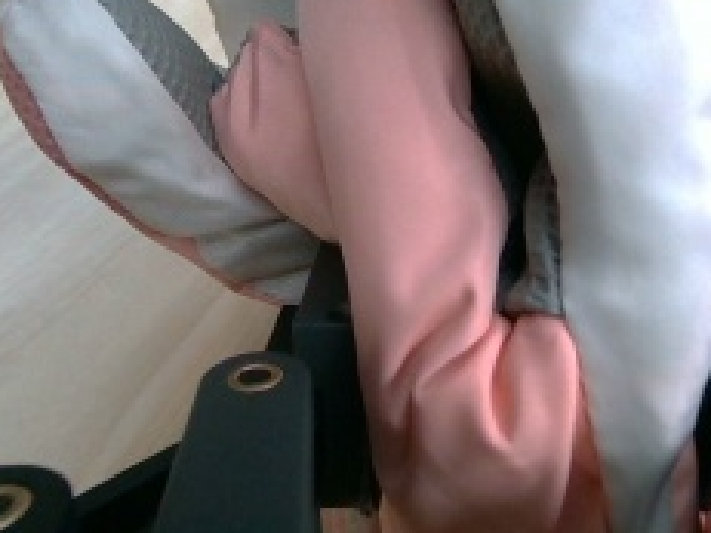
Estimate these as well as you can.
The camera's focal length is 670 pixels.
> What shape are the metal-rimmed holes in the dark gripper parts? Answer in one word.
Round
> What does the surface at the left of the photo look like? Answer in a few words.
Pale, smooth wood
> Distance to pixel [269, 229] exceeds distance to pixel [610, 87] by how much? Measure in inches. Use a full sentence.
The difference in camera distance, pixel [269, 229] minus pixel [610, 87], is 1.5 in.
> Now find how far pixel [463, 32] is from the spot located at [423, 167]. Measure in inches. Use a full sentence.
A straight line from the spot located at [423, 167] to pixel [463, 32] would be 0.6 in long.
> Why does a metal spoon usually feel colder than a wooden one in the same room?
Metal conducts heat away from your hand faster than wood does.
> Find the real distance, not the image one, between pixel [143, 497] and pixel [610, 87]. Measure in inches. Tell me briefly.
The distance of pixel [143, 497] from pixel [610, 87] is about 2.4 in.
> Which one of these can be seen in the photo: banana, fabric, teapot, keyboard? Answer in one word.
Fabric
